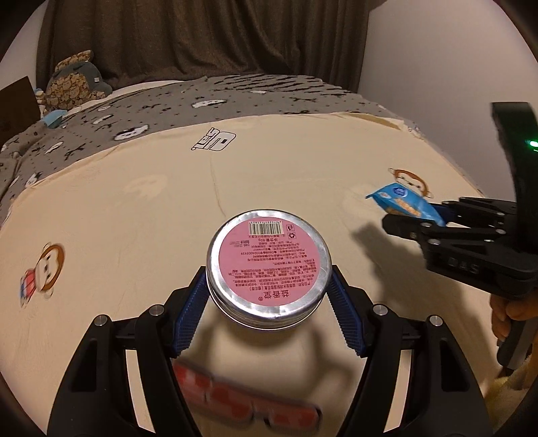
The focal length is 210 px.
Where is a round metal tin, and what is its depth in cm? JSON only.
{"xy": [269, 265], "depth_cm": 10.1}
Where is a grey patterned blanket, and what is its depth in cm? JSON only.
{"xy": [235, 96], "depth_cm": 54.6}
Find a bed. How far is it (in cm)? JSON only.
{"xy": [336, 151], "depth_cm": 34.0}
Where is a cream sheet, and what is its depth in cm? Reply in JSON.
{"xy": [134, 208], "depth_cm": 22.1}
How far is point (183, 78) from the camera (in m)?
0.990
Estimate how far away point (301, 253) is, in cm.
10.6
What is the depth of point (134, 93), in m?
0.754
